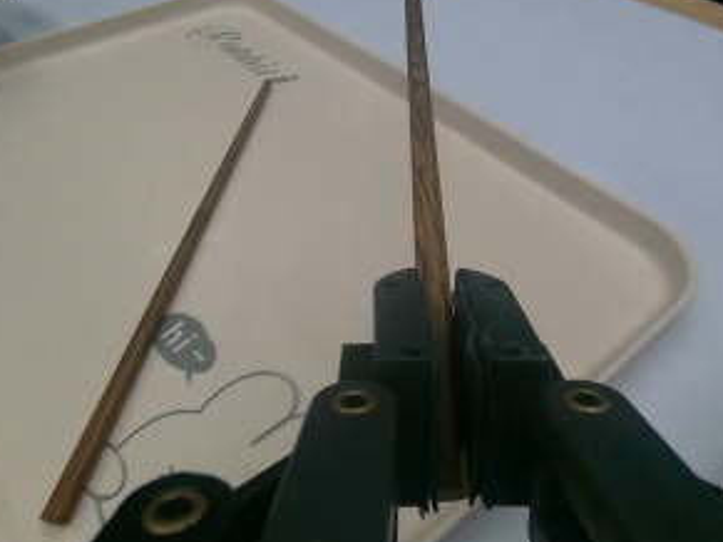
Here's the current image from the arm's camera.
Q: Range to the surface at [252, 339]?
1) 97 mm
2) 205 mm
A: 2
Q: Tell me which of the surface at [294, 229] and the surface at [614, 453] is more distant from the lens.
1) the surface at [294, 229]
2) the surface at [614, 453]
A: 1
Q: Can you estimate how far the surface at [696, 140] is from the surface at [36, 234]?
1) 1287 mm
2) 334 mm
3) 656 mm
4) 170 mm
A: 2
